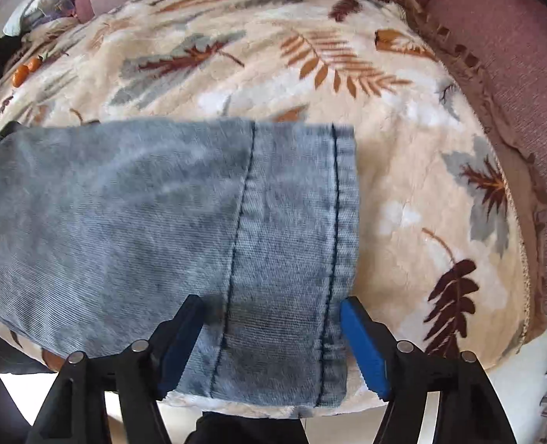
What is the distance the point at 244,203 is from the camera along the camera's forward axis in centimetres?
13.0

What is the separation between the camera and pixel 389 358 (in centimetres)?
6.5

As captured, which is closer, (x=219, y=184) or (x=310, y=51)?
(x=219, y=184)

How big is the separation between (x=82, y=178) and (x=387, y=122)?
259mm

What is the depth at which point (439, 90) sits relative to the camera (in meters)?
0.23

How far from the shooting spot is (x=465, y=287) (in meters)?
0.14

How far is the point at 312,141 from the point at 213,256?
0.304ft

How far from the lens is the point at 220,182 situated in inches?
5.34

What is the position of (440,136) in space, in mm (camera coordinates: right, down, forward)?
(172, -91, 190)

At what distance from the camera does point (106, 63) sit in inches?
7.56

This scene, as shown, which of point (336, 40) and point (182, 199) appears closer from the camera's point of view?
point (182, 199)

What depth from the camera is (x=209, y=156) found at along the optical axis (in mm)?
140

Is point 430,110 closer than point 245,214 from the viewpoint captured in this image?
No

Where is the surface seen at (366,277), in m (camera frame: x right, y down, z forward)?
(0.058, 0.033, 0.136)

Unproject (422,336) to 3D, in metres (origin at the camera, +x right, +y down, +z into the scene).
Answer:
(0.104, 0.078, 0.128)

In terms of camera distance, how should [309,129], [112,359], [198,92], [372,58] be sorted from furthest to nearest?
[372,58] → [198,92] → [309,129] → [112,359]

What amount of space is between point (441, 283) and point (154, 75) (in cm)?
32.5

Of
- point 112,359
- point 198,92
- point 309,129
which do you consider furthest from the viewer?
point 198,92

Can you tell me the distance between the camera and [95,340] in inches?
4.00

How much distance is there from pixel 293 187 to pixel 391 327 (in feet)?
0.35

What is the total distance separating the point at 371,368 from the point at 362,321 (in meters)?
0.02

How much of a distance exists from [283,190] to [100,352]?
15.0 centimetres

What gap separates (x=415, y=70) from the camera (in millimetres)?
233
